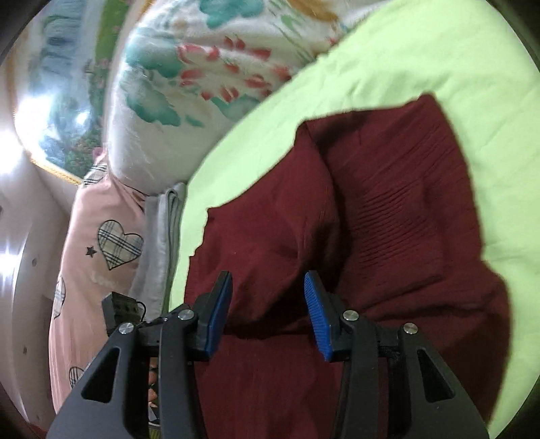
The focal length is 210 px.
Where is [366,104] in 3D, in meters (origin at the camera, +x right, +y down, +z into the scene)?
(0.109, -0.130, 0.182)

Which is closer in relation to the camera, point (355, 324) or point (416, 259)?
point (355, 324)

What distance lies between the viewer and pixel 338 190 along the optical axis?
7.44 inches

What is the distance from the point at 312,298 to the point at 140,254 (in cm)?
82.6

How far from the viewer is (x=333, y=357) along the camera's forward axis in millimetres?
64

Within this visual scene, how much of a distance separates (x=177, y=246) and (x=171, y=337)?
23.18 inches

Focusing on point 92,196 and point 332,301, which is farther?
point 92,196

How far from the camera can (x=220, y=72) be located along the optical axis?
0.326m

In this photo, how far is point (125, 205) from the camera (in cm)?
70.7

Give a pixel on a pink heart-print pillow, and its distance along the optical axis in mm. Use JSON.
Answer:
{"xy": [94, 242], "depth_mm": 567}

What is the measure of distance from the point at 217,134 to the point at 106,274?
616 millimetres

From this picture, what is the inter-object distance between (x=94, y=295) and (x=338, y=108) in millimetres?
830

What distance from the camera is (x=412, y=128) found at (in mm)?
131

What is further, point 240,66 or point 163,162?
point 163,162

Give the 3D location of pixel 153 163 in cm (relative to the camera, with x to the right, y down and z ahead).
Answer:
(-36.4, -19.2, 57.7)

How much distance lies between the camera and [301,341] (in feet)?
0.571

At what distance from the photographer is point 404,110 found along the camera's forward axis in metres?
0.138

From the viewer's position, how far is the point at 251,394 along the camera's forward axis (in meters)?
0.178
